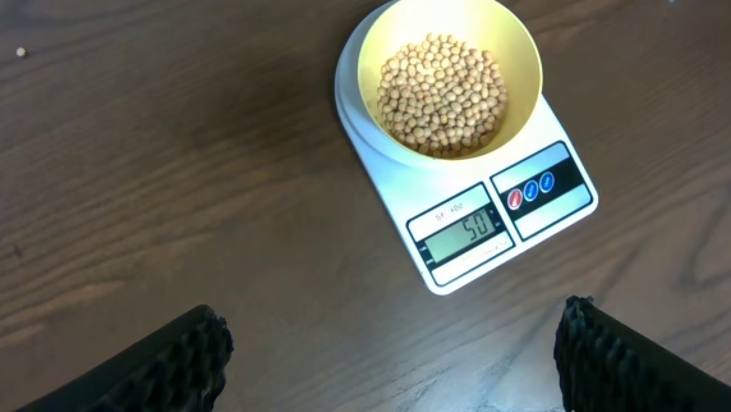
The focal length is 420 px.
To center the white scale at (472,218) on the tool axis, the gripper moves 5.9 centimetres right and 8.9 centimetres down.
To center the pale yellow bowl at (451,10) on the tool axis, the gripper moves 4.0 centimetres right and 5.2 centimetres up.
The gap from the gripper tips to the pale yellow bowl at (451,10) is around 25.1 centimetres.
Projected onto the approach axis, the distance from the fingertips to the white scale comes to 19.8 centimetres.
